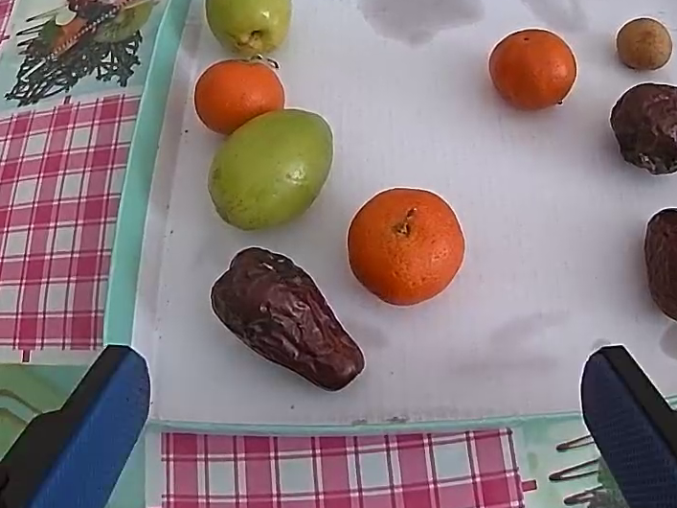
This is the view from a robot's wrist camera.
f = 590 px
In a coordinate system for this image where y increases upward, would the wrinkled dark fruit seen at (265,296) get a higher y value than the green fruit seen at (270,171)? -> No
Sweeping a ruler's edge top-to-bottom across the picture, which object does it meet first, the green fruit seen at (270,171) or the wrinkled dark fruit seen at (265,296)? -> The green fruit
